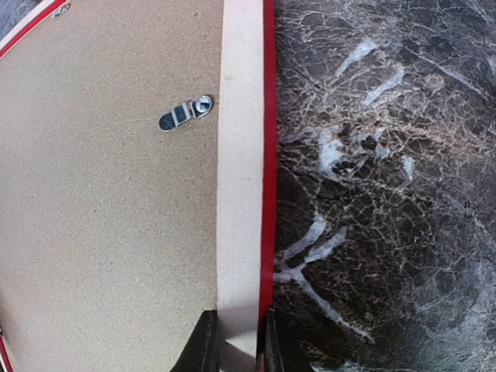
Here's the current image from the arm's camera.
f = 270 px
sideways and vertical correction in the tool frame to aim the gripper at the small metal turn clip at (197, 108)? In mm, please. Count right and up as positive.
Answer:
(-19, 71)
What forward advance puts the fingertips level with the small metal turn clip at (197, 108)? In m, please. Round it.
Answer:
0.05
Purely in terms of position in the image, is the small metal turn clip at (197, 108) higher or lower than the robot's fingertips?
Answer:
higher
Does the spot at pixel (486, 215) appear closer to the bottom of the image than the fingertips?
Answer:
no
